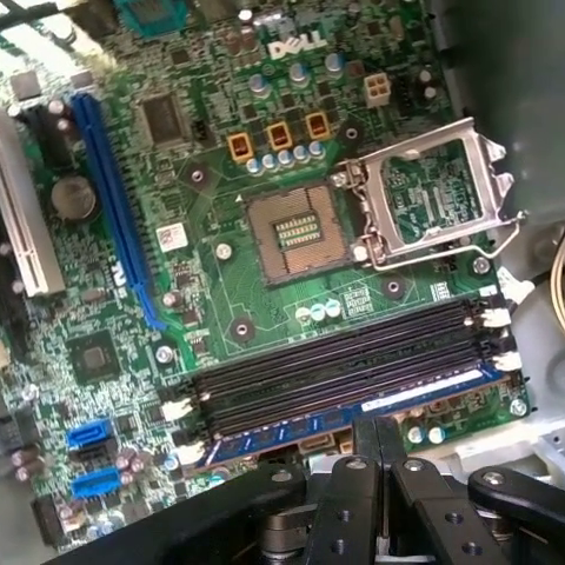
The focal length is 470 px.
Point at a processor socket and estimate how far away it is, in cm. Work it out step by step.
Position in the image: (300, 233)
Opposite edges: (286, 191), (309, 274)
Span in pixels = sqrt((309 - 286)^2 + (274 - 191)^2) = 86 px
Physical span: about 4.0 cm
Distance from the camera = focal length * physical span / span in pixels = 470 * 4.0 / 86 = 21.9 cm
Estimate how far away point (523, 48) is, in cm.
16.1
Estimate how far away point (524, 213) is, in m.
0.194
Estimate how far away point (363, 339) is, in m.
0.218
